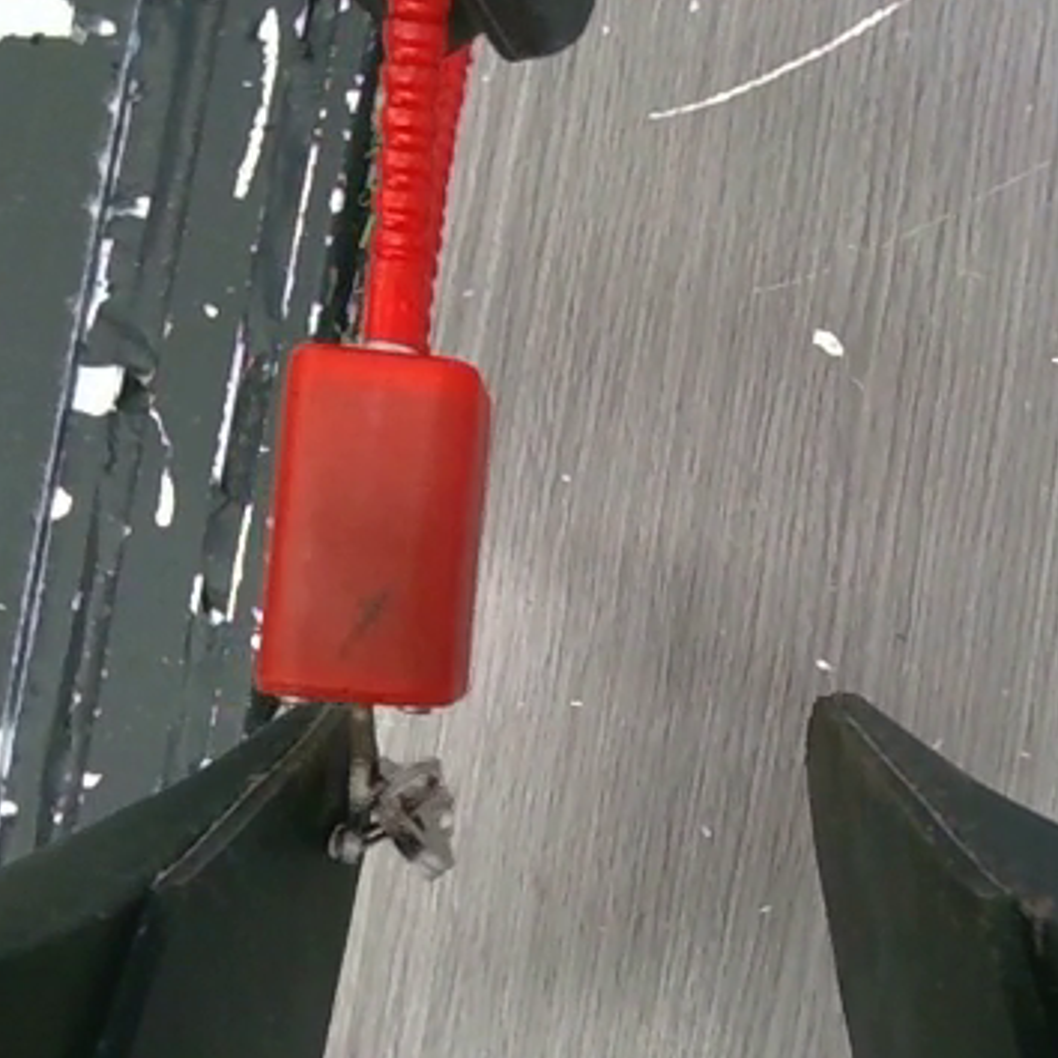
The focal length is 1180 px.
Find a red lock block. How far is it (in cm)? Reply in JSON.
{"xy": [387, 431], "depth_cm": 9.9}
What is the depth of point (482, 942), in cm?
28.7
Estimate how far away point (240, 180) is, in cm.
29.8
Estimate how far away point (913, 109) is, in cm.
29.3
